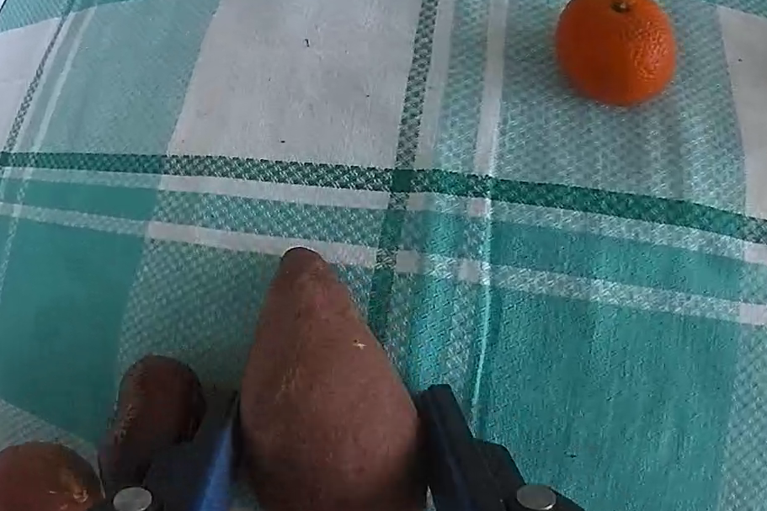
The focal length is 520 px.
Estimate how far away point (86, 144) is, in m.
0.183
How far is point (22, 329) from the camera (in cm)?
17.4
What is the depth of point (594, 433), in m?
0.111
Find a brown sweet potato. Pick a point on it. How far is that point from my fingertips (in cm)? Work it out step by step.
Where the fingertips would meet: pixel (333, 412), depth ≈ 12.9 cm
Brown sweet potato: pixel (335, 432), depth ≈ 9.6 cm
Ahead = object depth - fingertip depth = 9.6 - 12.9 = -3.3 cm
Right of the fingertips ≈ 0.0 cm
Down from the fingertips ≈ -0.5 cm
Distance = sqrt(ahead^2 + right^2 + down^2) = sqrt((-3.3)^2 + 0.0^2 + (-0.5)^2) = 3.3 cm
